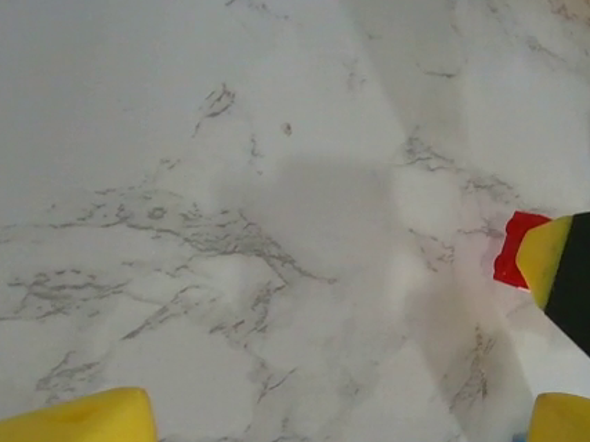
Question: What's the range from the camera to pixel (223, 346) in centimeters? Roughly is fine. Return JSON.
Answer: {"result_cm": 19}

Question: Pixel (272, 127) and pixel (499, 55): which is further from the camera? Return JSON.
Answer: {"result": "pixel (499, 55)"}

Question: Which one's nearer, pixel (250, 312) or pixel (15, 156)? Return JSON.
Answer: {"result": "pixel (15, 156)"}

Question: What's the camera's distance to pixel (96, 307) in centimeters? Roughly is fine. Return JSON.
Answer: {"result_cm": 17}

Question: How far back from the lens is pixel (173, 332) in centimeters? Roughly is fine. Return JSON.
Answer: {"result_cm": 18}

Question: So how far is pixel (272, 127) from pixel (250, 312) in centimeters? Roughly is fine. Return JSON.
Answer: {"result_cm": 7}

